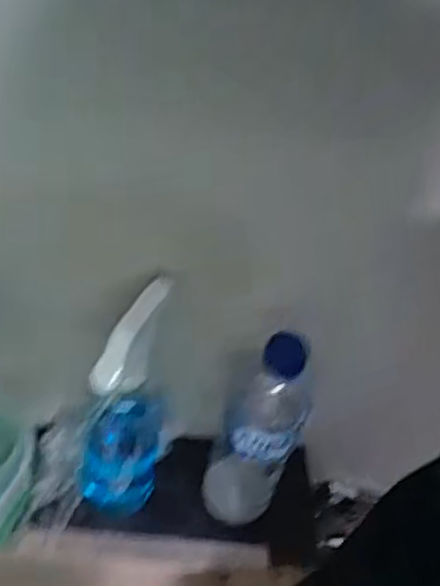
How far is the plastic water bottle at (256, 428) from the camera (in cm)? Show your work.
Opposite edges: (298, 334), (227, 524)
Real size ≈ 17.1 cm
Apparent size = √((298 − 227)² + (524 − 334)²) = 203 px
Focal length ≈ 670 px
Distance from the camera = focal length × real size / apparent size = 670 × 17.1 / 203 = 56.4 cm
